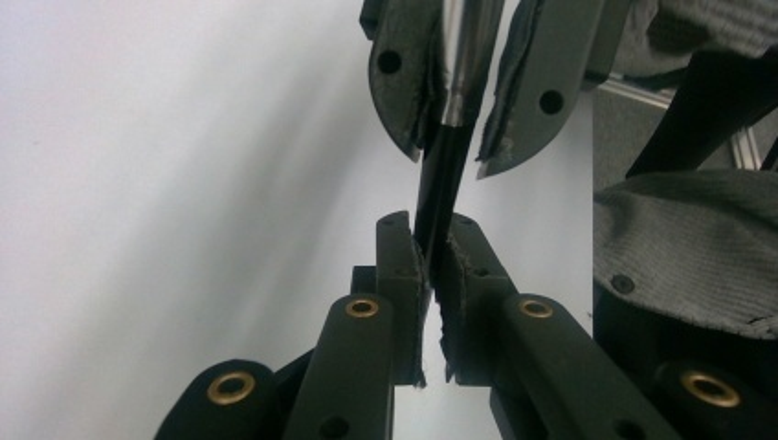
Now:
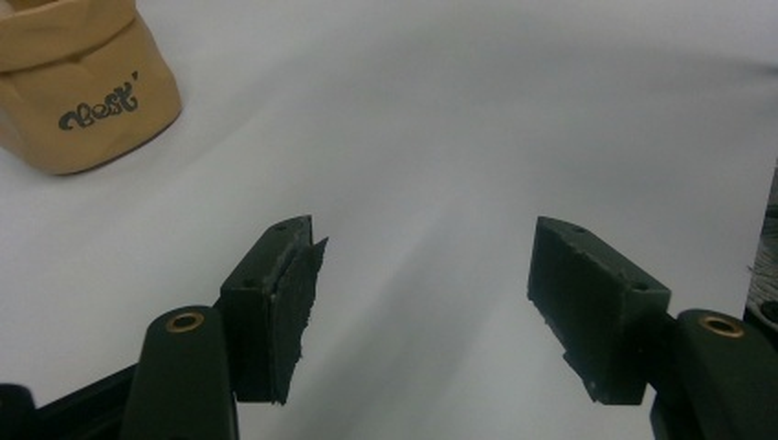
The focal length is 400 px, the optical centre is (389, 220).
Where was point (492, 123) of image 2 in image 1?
[301, 222]
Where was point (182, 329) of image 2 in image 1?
on the gripper
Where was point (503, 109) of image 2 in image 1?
[310, 197]
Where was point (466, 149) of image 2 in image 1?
[275, 269]
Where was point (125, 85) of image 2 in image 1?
out of view
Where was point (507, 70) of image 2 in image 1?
[307, 142]
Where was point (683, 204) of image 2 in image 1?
[519, 256]
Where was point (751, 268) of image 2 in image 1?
[592, 310]
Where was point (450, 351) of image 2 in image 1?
out of view
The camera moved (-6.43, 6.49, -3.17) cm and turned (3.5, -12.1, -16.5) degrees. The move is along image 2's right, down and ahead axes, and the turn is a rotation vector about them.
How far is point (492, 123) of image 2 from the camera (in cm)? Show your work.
Same point in image 1: (301, 222)
Lens distortion: small
Corrected for the turn = (301, 222) rotated by (-3.5, 12.1, 16.5) degrees = (385, 233)
Parallax in y = 233 - 123 = 110 px
Pixels from centre = 233 - 220 = 13 px
Depth = (focal length * move down - pixels from centre * move ahead) / parallax = (400 * 6.49 - 13 * (-3.17)) / 110 = (2596 - (-41.21)) / 110 = 2637.21 / 110 = 24.0 cm
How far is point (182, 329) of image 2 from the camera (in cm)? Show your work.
Same point in image 1: it moves with the camera, so can't triangulate
Depth ≈ 6.7 cm
